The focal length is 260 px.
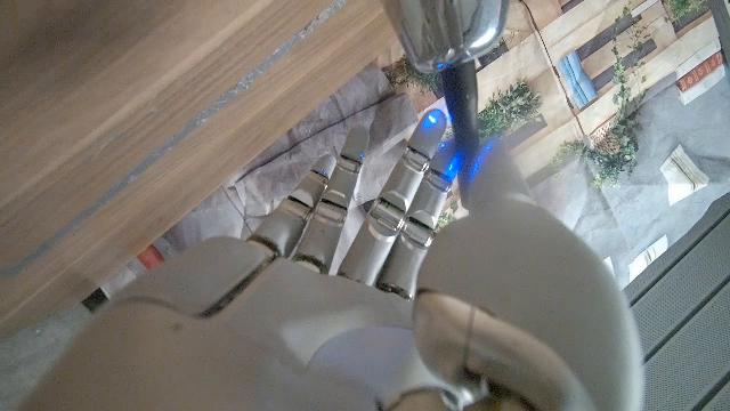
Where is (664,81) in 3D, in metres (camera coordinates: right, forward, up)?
(0.746, 0.646, 0.310)

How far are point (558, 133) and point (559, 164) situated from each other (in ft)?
0.228

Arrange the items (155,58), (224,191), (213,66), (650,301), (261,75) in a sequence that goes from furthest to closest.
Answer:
(650,301)
(224,191)
(261,75)
(213,66)
(155,58)

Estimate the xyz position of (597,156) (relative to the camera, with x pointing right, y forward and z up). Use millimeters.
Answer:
(553, 620, 129)

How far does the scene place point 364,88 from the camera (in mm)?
570

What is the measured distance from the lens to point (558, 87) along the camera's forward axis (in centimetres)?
59.6

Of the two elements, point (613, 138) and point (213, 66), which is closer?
point (213, 66)

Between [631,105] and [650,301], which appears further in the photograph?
[650,301]

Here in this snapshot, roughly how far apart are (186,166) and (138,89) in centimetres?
17.9

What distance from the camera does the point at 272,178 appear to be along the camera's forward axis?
566 mm

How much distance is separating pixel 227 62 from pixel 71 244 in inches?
12.18

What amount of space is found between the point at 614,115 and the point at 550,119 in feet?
0.579

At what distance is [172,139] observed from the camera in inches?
11.74

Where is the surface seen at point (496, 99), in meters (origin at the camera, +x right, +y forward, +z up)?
(0.295, 0.591, 0.245)

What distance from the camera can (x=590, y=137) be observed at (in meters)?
0.616

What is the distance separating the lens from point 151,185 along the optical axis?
13.72 inches

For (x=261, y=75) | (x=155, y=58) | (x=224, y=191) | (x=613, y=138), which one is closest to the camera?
(x=155, y=58)

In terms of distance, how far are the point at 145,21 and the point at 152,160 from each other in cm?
18.2

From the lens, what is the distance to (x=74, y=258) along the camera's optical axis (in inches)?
14.48

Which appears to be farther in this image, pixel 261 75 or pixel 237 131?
pixel 237 131

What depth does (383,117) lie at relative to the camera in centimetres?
57.6

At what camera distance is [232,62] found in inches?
10.24

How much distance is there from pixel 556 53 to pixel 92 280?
1.064 metres
